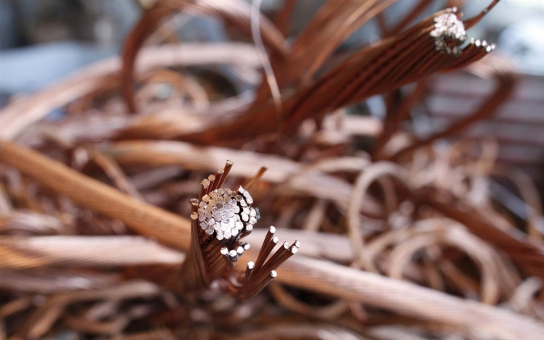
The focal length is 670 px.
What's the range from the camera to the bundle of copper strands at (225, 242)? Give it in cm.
That's 24.1 cm.
